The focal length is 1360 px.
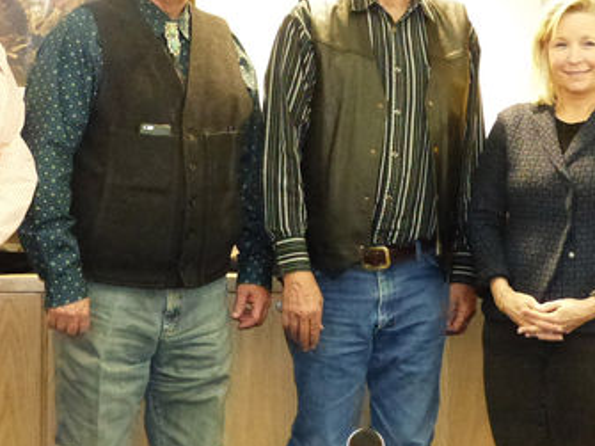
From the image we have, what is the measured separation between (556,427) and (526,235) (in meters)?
0.43

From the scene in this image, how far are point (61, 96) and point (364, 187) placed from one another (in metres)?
0.70

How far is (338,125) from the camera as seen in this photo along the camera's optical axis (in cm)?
309

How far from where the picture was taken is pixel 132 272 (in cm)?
299

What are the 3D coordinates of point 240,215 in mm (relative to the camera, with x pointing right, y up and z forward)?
(-130, 16, 3130)

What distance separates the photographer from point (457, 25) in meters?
3.22

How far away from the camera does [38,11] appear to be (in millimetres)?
4454

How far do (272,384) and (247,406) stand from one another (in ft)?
0.28

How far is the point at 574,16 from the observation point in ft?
10.0

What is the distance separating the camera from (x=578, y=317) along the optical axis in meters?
2.93

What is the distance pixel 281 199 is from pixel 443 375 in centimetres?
83

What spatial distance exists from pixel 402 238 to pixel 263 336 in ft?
2.02

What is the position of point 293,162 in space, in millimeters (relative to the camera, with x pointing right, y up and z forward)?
(-8, 135, 3051)

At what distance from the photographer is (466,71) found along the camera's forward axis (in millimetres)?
3195

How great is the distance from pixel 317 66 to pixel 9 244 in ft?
4.35

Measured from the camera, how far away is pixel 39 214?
295 centimetres

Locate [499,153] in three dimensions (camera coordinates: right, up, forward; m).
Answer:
(0.46, 0.16, 3.10)

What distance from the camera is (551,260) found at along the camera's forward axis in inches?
117
